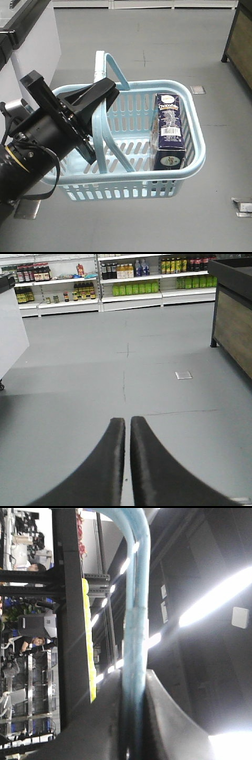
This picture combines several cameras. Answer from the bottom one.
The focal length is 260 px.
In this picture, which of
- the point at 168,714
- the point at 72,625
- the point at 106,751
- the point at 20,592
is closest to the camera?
the point at 106,751

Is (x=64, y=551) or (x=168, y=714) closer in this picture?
(x=168, y=714)

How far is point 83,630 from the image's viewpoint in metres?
1.535

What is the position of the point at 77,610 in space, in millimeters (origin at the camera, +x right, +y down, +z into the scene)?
(-292, -141, 1567)

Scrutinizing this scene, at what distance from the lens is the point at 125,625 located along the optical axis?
0.357 feet

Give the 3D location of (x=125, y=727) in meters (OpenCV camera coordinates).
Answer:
(0.000, 0.036, 0.103)

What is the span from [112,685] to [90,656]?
1.459m

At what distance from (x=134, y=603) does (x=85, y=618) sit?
1.466 m

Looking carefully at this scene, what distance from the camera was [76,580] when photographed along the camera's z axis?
1624 millimetres

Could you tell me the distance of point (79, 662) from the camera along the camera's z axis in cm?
149.9

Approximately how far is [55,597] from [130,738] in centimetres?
208.2

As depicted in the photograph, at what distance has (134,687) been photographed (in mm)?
107

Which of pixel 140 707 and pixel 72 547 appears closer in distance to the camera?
pixel 140 707

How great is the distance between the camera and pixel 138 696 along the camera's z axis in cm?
10.0

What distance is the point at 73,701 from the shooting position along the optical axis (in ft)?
4.702

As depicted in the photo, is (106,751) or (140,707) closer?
(106,751)

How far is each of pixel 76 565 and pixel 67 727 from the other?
5.487 ft

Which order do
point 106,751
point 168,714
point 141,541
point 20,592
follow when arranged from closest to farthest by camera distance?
point 106,751 < point 168,714 < point 141,541 < point 20,592

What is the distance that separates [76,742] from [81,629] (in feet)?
4.907

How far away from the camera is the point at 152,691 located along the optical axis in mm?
96

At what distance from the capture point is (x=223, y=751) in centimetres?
6.4

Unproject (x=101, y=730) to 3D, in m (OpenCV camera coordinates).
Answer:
(-0.007, 0.026, 0.072)
